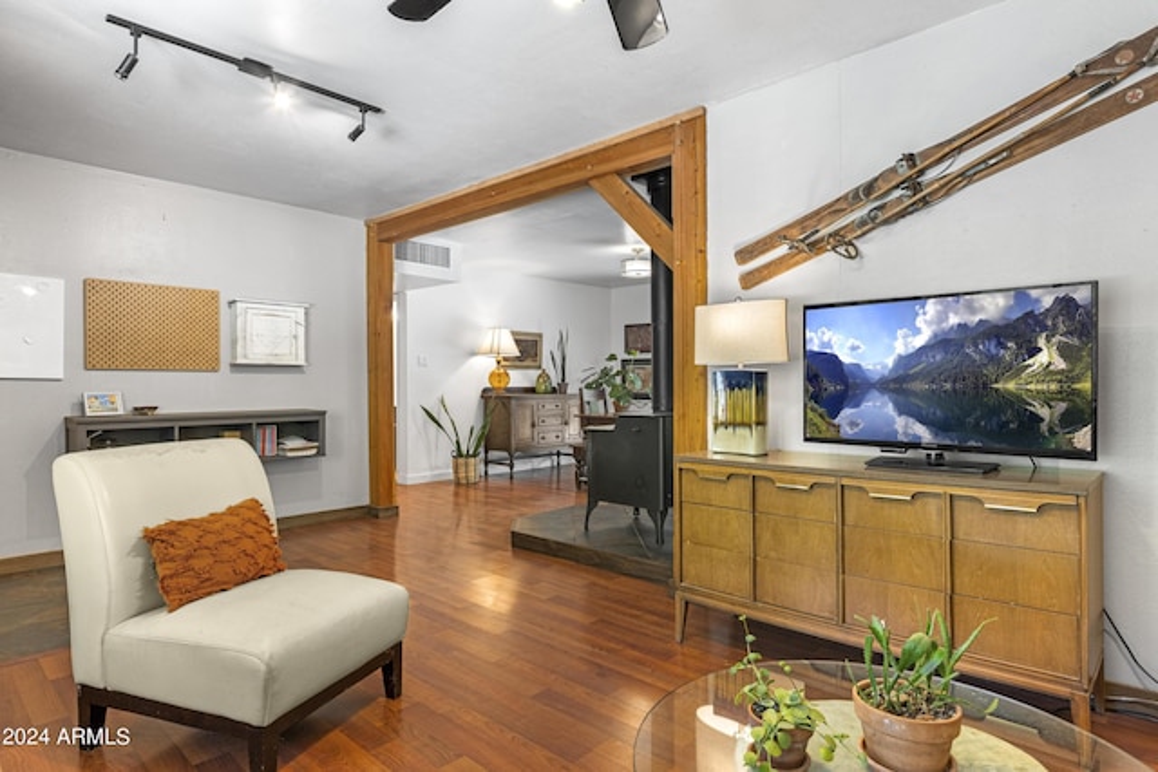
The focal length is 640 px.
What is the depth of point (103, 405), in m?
4.20
